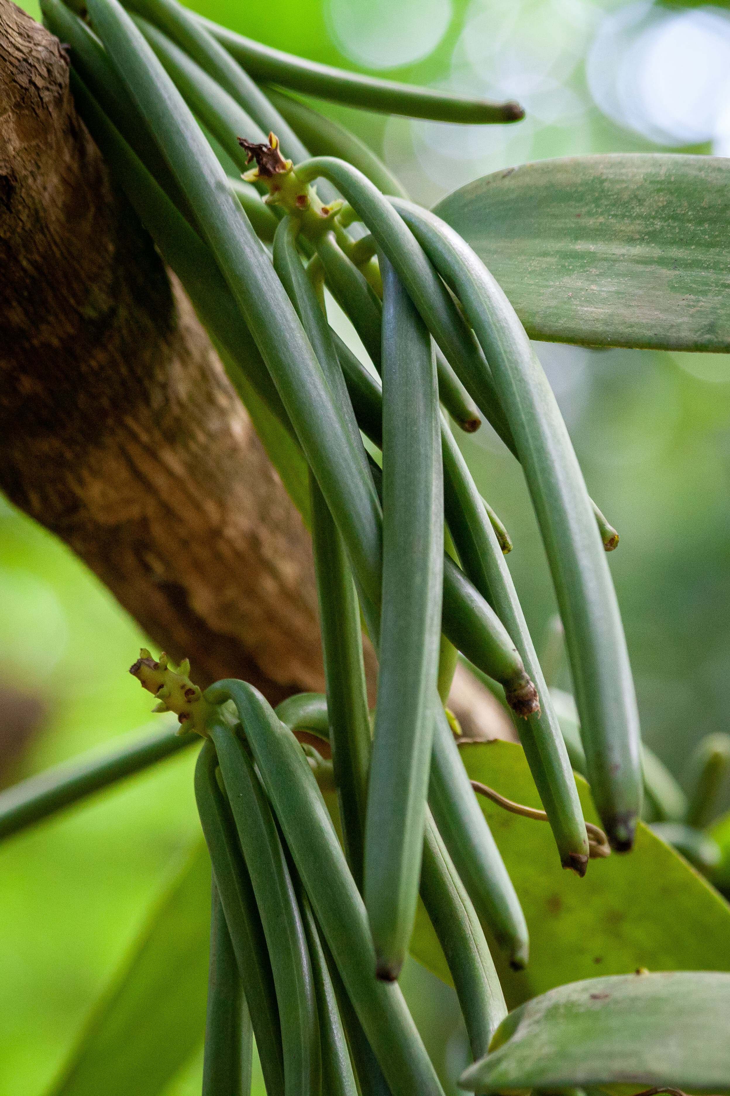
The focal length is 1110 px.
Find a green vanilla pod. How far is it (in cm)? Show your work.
Position in the image: (402, 626)
Opposite edges: (396, 275), (396, 977)
Apparent span = 977 − 275 = 702 px
Physical span ≈ 15.0 cm
Distance from the camera = focal length × physical span ÷ apparent span = 1110 × 15.0 ÷ 702 = 23.7 cm
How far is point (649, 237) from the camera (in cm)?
30.2
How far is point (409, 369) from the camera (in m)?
0.269
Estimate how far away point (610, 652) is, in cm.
21.7
